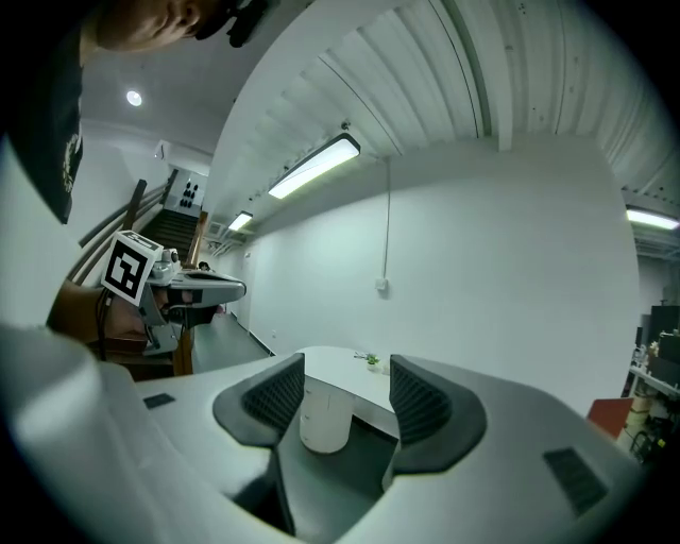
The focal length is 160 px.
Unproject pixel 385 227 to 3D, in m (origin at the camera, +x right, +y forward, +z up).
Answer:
(0.371, 1.288, 0.384)

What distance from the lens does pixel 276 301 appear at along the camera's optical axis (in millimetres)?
2272

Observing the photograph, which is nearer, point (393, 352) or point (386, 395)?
point (386, 395)

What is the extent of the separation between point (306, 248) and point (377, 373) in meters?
1.56

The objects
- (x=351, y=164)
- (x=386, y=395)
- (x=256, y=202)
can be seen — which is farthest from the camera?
(x=256, y=202)

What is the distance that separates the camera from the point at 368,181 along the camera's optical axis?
1.47 metres

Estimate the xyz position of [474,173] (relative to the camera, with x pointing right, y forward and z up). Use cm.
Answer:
(96.1, 84.1, 72.0)

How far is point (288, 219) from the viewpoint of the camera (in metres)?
2.38

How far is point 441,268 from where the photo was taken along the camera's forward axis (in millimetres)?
970

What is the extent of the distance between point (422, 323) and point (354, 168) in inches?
64.80

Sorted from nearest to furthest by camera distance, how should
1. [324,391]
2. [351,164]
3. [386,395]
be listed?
[386,395] < [324,391] < [351,164]

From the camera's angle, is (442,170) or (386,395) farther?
(442,170)

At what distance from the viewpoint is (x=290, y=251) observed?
2.18 meters

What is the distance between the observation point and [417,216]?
3.671 ft

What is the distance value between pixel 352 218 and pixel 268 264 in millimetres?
1792

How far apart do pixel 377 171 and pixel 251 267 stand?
3.02 m

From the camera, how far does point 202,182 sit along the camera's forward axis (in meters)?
1.92

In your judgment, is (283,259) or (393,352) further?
(283,259)

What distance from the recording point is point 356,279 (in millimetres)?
1408

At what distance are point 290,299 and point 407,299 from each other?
4.882ft

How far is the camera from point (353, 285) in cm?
142.3

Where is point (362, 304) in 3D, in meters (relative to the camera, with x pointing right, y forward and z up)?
(0.187, 1.336, -0.261)

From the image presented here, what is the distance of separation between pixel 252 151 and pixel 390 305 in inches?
79.91
